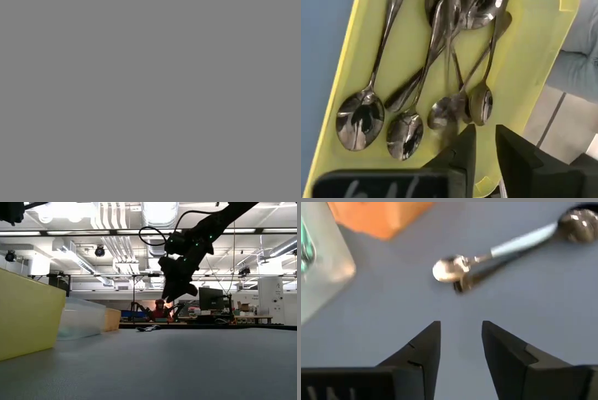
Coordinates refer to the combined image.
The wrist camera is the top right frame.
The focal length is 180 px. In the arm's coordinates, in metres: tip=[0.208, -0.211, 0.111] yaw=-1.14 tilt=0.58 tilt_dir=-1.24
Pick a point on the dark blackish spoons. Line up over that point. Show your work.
Dark blackish spoons: at (403, 117)
Where the gripper would land: (423, 83)
Gap right in the picture ~ -0.027 m
Gap up in the picture ~ -0.033 m
Picture right, in the arm's axes = (cos(yaw), sin(yaw)) = (cos(-1.14), sin(-1.14)) = (0.418, -0.909)
Picture up, in the arm's axes = (-sin(yaw), cos(yaw)) = (0.909, 0.418)
Move = gap right * picture right + gap up * picture up = -0.027 * (0.418, -0.909) + (-0.033) * (0.909, 0.418) = (-0.041, 0.011) m
Target = tip + move = (0.208, -0.211) + (-0.041, 0.011) = (0.167, -0.200) m
Length of the move = sqrt((-0.041)**2 + 0.011**2) = 0.042 m
Already lined up (within 0.02 m)? 0.042 >= 0.02, so no
